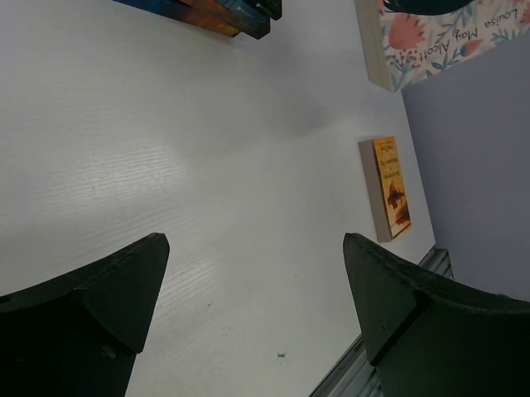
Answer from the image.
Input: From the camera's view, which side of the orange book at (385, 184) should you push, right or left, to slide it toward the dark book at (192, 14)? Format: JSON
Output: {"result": "right"}
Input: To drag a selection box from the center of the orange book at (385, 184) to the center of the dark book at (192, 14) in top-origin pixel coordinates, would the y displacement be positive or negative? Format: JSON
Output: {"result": "negative"}
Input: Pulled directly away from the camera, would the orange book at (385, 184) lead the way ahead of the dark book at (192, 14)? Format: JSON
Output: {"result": "yes"}
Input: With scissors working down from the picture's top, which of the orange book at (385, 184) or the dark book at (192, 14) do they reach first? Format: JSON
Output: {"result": "the dark book"}
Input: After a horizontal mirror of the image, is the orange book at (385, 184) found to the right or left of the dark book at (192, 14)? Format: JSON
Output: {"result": "left"}
